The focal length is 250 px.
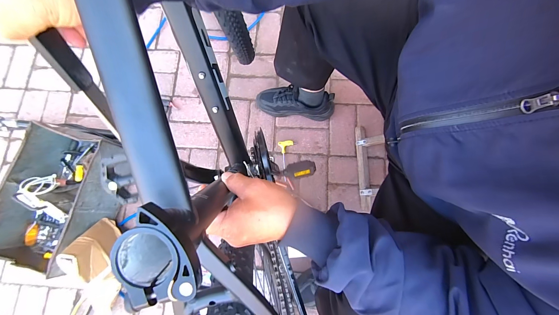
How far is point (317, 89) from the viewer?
2.503ft

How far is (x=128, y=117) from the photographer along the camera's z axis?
0.564ft

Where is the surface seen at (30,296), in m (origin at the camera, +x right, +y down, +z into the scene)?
(-0.790, 0.441, 0.784)

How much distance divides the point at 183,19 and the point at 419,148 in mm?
350

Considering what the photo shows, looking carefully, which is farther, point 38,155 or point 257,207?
point 38,155

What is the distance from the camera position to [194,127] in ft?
3.017

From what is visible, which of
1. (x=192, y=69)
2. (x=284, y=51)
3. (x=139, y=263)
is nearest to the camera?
(x=139, y=263)

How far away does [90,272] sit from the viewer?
25.04 inches

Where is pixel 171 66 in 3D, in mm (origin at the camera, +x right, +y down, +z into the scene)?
(-422, -353, 967)

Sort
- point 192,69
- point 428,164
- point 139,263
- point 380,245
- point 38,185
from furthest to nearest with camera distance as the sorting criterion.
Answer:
point 38,185
point 192,69
point 380,245
point 428,164
point 139,263

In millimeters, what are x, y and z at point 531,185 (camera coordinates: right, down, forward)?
(201, 22, 197)

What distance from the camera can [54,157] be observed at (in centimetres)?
82.4

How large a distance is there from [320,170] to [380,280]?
23.96 inches

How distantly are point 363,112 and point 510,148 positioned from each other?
732 mm

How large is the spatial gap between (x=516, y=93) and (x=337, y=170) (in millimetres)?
678

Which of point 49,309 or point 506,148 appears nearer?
point 506,148

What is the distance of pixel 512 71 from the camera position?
209mm

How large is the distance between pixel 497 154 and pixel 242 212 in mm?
258

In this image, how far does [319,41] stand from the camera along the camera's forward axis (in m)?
0.519

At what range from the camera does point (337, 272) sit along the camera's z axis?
0.273m

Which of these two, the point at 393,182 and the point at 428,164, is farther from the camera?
the point at 393,182

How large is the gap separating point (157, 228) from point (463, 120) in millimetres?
284

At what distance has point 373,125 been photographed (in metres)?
0.903
